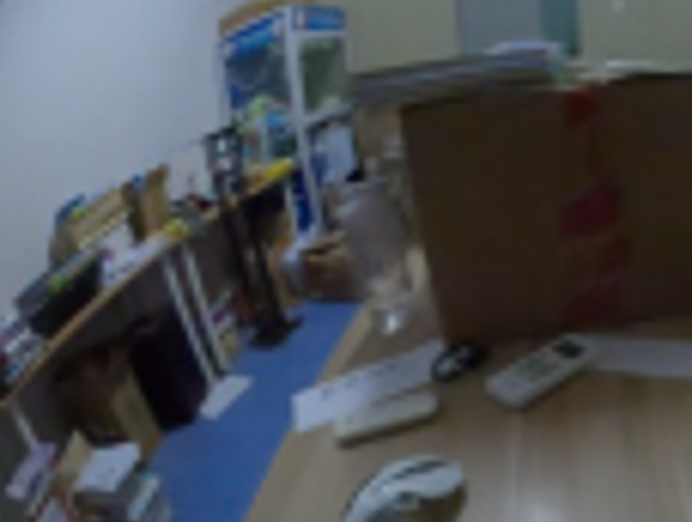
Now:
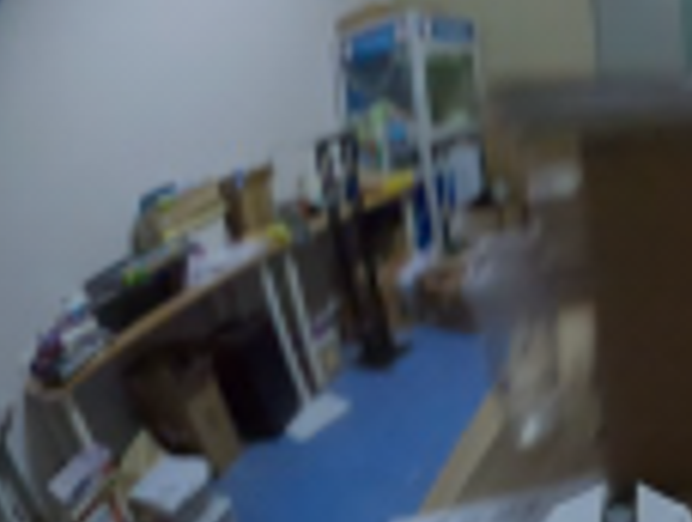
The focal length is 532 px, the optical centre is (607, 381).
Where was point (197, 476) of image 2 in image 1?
[129, 457]
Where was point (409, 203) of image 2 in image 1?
[289, 186]
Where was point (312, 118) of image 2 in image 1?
[200, 117]
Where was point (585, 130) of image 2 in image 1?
[403, 101]
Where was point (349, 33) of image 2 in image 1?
[229, 32]
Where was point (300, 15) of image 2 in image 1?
[186, 21]
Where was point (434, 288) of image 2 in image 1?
[316, 262]
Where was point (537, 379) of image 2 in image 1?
[393, 286]
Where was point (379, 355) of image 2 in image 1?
[273, 332]
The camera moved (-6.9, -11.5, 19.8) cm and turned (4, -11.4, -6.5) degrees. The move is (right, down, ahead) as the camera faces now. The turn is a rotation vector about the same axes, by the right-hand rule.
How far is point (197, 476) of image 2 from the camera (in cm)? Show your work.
In image 1: (129, 457)
Lens distortion: too large to triangulate
Estimated depth ≈ 121.0 cm
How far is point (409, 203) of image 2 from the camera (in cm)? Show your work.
In image 1: (289, 186)
Lens distortion: too large to triangulate
Estimated depth ≈ 294.3 cm
